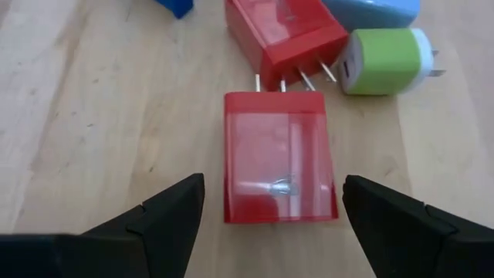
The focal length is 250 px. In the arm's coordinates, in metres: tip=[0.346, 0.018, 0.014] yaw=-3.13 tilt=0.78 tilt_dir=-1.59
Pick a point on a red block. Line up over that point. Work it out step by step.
Red block: pixel (281, 157)
Spot straight below the gripper: (272, 183)
Offset right in the image ≈ 0.001 m
Offset up in the image ≈ 0.005 m
Image right, in the arm's axes = (cos(yaw), sin(yaw)) = (cos(-3.13), sin(-3.13)) = (-1.000, -0.012)
Image up, in the arm's axes = (-sin(yaw), cos(yaw)) = (0.012, -1.000)
Move = offset right × image right + offset up × image up = 0.001 × (-1.000, -0.012) + 0.005 × (0.012, -1.000) = (-0.001, -0.005) m
Target = tip + move = (0.346, 0.018) + (-0.001, -0.005) = (0.345, 0.013) m
Length of the move = √((-0.001)² + (-0.005)²) = 0.005 m
Lined up before the move (within 0.02 m)? 0.005 < 0.02, so yes
